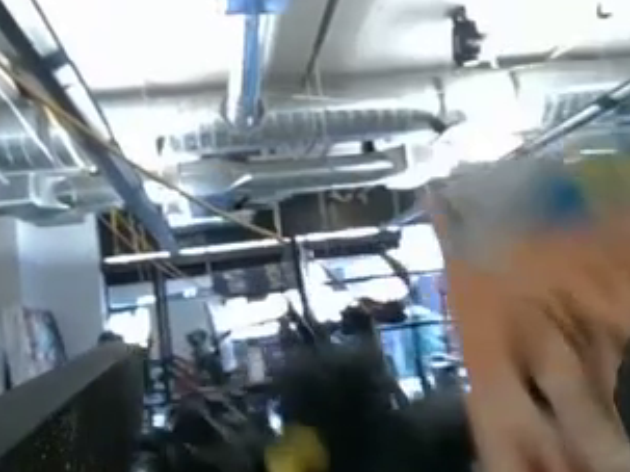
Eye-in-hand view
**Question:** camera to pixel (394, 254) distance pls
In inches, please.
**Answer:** About 198.8 in.

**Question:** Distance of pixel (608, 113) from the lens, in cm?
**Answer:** About 467.4 cm.

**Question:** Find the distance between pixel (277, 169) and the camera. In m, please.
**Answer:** About 5.232 m.

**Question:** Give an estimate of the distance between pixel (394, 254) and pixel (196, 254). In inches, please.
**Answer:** About 58.2 in.

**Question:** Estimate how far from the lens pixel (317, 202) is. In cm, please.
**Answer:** About 523.1 cm.

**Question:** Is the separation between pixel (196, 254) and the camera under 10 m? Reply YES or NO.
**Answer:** YES.

